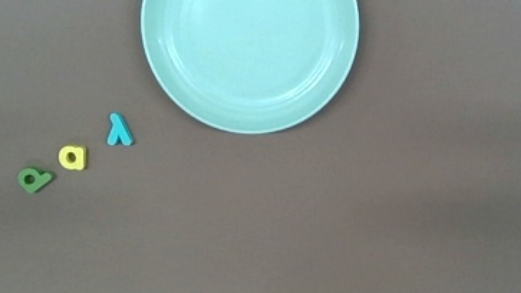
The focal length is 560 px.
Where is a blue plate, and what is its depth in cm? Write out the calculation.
Pixel: (251, 5)
Opposite edges: (141, 23), (358, 23)
Span in pixels = 358 - 141 = 217 px
Real span ≈ 19.8 cm
Distance = focal length · real span / span in pixels = 560 · 19.8 / 217 = 51.1 cm
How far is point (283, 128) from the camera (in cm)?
53.0
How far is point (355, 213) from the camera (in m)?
0.575
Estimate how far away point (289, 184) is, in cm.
56.8
